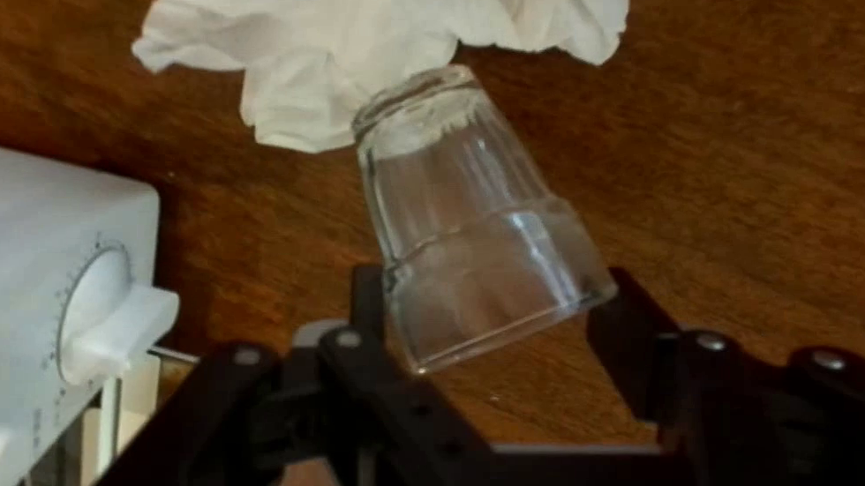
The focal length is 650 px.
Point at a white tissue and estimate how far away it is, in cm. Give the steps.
Location: (321, 1)
Opposite edges: (142, 33), (620, 33)
Apparent size = 620 - 142 = 478 px
Real size ≈ 13.5 cm
Distance = focal length · real size / apparent size = 650 · 13.5 / 478 = 18.4 cm
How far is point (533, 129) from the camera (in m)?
0.216
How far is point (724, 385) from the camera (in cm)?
10.3
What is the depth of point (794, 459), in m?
0.116
